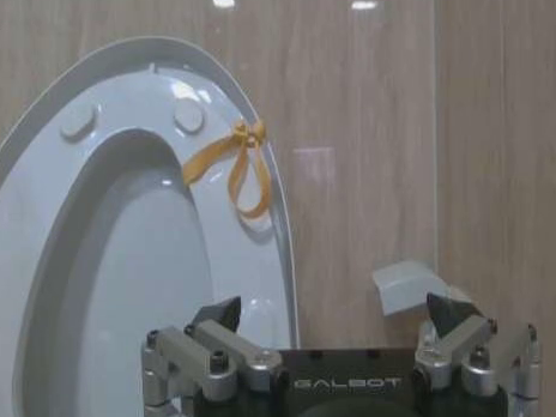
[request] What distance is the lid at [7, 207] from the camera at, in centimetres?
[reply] about 49.6 centimetres
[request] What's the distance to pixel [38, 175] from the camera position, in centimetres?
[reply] about 49.9 centimetres
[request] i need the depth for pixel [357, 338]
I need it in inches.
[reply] about 31.2 inches
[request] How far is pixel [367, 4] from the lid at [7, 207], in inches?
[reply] about 25.7 inches
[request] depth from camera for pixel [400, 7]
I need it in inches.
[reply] about 30.7 inches
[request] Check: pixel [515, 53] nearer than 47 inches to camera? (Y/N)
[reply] Y
